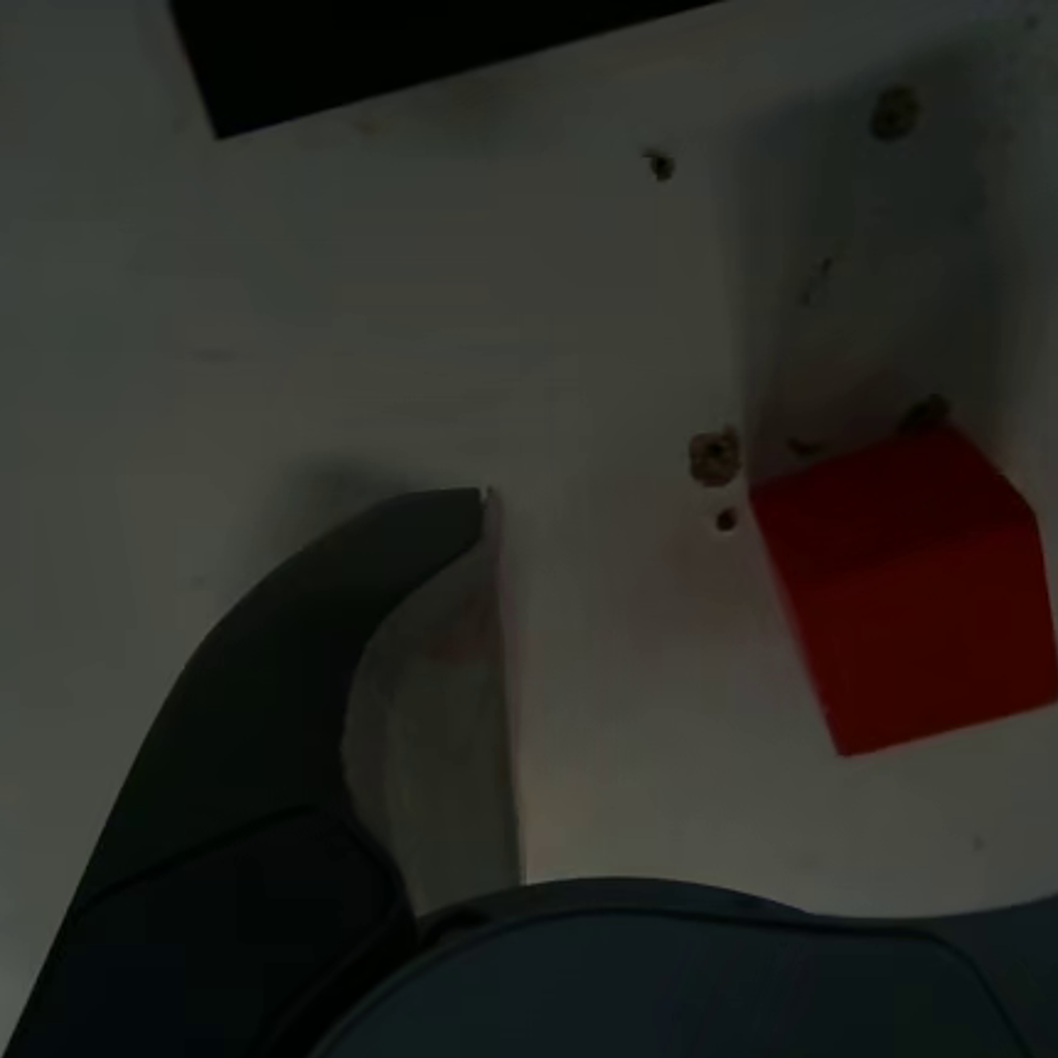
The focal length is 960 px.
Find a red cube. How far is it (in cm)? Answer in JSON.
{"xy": [911, 591], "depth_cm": 15.2}
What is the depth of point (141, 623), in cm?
21.6
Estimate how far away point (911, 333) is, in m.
0.172
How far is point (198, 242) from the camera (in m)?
0.171
